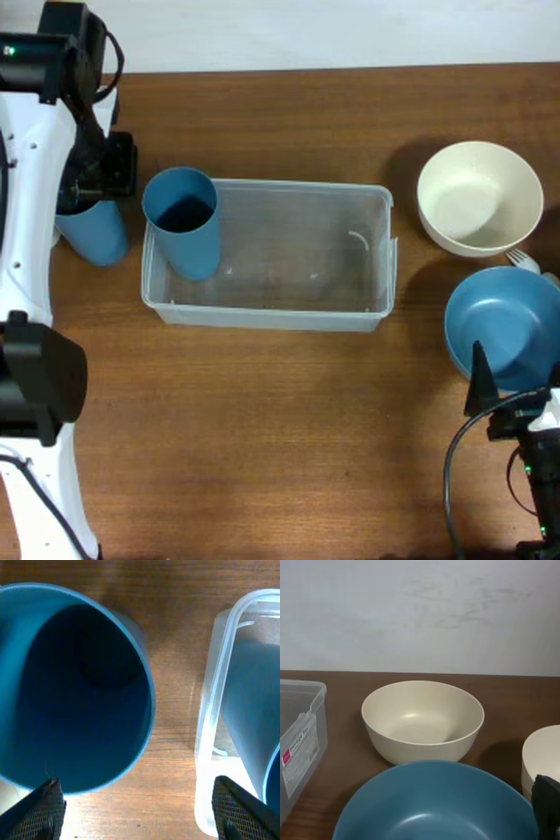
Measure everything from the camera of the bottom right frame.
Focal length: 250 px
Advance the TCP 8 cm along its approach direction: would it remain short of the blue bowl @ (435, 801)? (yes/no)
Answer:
yes
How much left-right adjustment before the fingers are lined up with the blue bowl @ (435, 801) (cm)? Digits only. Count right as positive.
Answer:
3.9
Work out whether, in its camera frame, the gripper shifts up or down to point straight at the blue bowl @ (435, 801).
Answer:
down
